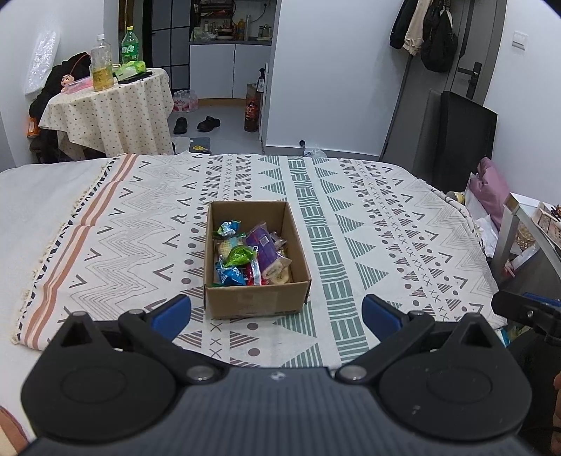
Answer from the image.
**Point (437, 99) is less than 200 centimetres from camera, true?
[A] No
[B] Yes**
B

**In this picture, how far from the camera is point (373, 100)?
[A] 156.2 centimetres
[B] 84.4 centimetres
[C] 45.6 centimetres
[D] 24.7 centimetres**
A

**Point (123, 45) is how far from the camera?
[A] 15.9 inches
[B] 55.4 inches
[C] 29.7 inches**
C

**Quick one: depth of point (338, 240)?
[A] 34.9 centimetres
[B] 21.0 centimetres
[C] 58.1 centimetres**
C

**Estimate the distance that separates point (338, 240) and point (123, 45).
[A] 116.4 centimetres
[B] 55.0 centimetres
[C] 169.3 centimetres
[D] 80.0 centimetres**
A

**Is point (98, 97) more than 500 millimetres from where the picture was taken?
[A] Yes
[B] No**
A

